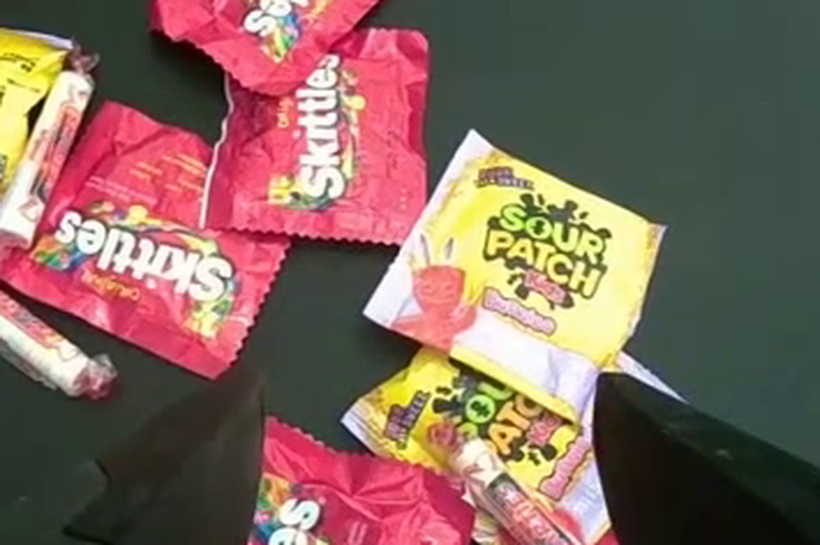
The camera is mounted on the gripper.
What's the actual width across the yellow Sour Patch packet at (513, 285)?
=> 7.4 cm.
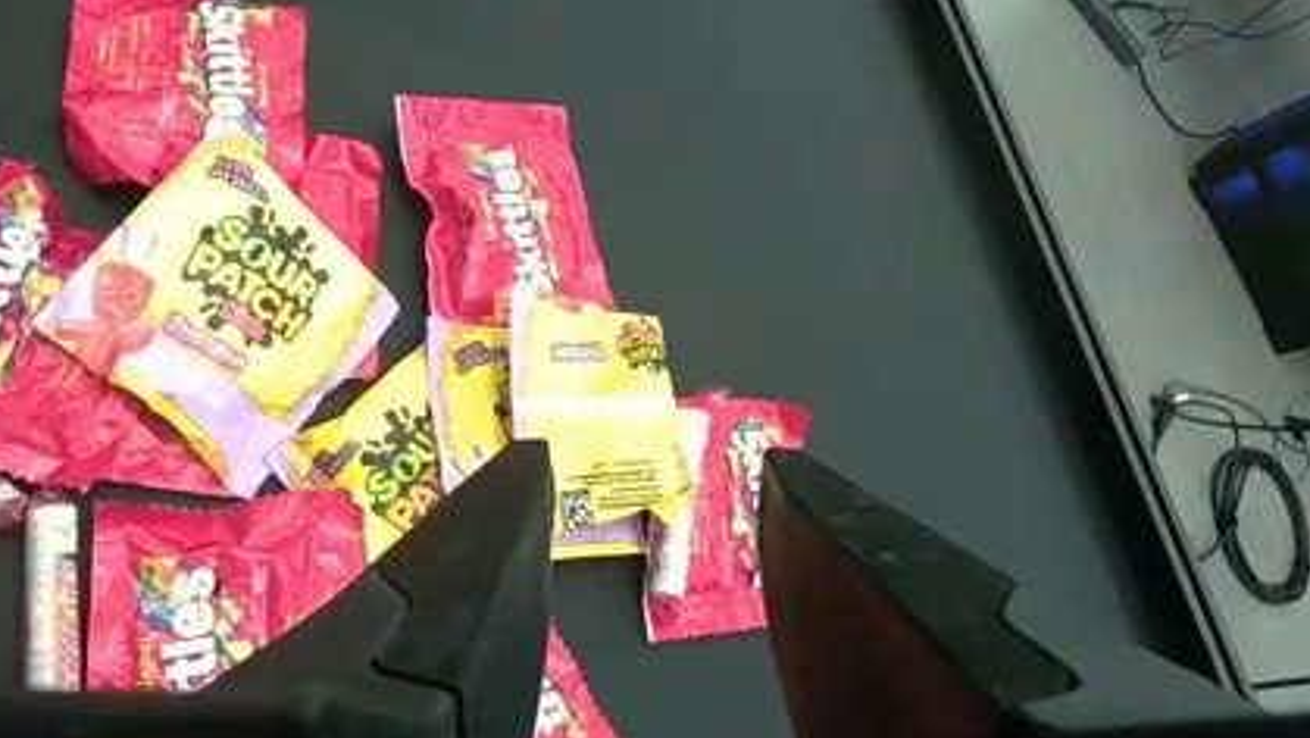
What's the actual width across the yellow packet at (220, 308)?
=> 7.4 cm.
